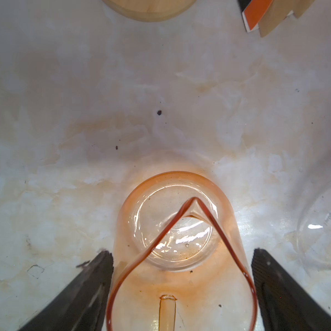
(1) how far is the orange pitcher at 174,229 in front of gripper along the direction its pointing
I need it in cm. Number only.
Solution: 6.7
